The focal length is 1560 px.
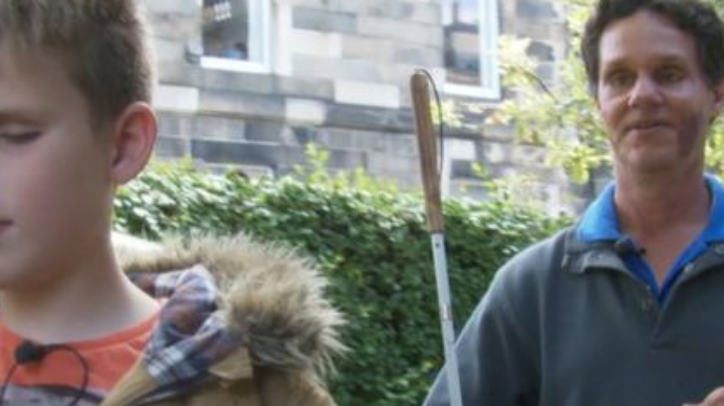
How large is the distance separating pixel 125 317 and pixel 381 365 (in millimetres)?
3971

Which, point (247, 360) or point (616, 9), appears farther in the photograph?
point (616, 9)

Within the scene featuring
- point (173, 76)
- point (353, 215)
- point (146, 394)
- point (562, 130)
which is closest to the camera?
point (146, 394)

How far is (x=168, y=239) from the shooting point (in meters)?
2.28

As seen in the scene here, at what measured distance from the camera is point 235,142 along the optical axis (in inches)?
673

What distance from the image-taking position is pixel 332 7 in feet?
59.4

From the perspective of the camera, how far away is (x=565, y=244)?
10.0 ft

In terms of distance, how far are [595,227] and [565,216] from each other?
520 centimetres

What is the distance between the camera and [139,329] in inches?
77.0

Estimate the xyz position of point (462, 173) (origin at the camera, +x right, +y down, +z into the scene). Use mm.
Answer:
(1188, -345, 18876)

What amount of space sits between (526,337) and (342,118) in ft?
49.0

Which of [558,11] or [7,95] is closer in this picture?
[7,95]

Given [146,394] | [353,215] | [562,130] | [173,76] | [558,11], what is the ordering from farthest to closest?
[558,11] > [173,76] > [562,130] > [353,215] > [146,394]

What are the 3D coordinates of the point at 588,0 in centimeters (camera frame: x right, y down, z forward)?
(169, -152, 1208)

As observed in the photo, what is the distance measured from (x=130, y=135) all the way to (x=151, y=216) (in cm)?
346

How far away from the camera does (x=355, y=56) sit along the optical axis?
59.6 feet

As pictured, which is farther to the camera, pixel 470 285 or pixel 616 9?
pixel 470 285

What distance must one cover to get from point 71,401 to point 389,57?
16.7 metres

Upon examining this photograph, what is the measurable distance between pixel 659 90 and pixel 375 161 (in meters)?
15.2

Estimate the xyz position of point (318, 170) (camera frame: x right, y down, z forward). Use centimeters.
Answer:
(-19, -14, 684)

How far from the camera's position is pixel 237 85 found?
17049 mm

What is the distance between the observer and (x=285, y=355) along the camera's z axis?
1.84m

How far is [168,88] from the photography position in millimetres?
16415
